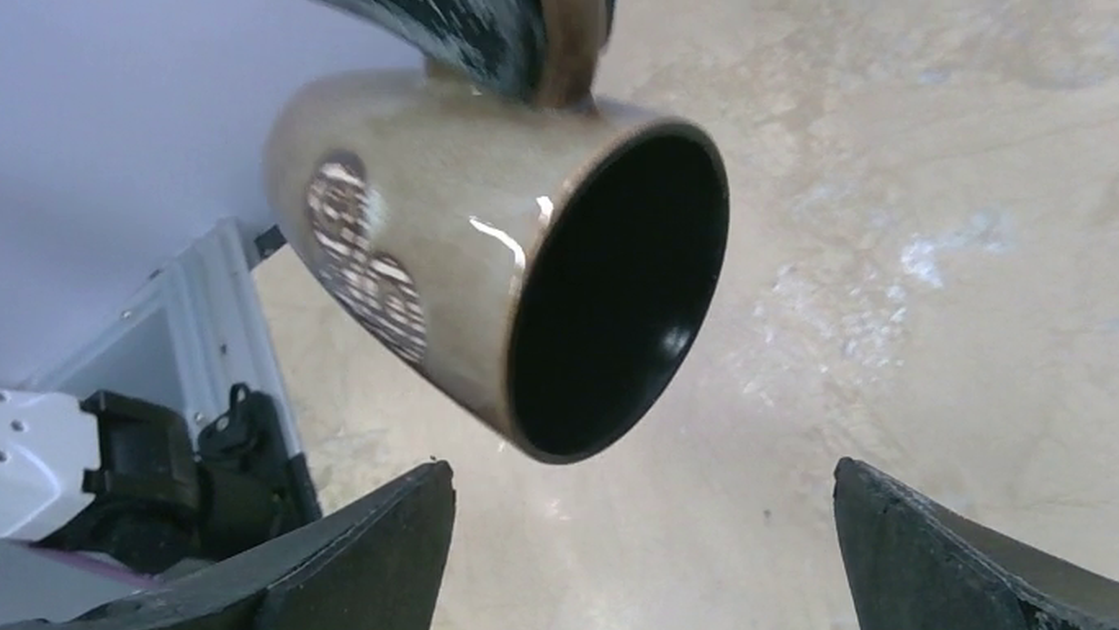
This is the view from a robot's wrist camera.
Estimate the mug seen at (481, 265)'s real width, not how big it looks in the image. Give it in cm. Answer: 5.5 cm
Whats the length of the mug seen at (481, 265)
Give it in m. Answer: 0.091 m
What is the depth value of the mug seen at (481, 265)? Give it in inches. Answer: 4.2 in
